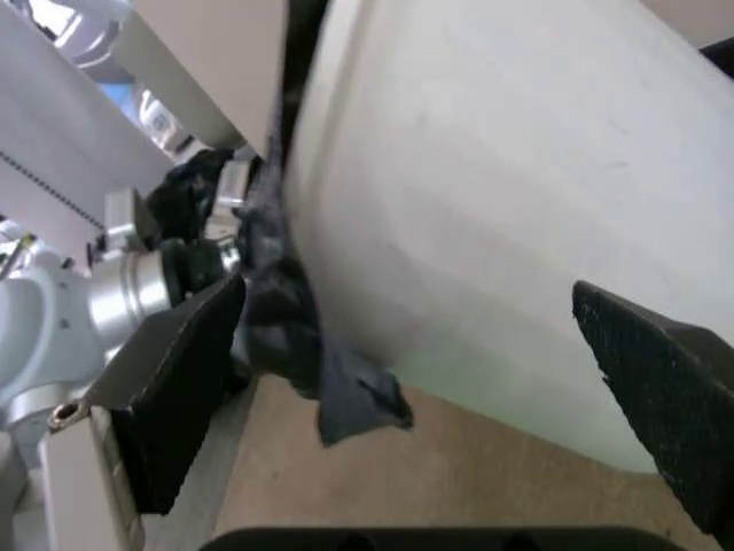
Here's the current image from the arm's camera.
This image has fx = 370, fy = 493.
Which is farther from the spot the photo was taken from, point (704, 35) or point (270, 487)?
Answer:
point (270, 487)
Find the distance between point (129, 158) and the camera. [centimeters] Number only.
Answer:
126.7
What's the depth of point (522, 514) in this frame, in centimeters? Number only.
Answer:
43.9
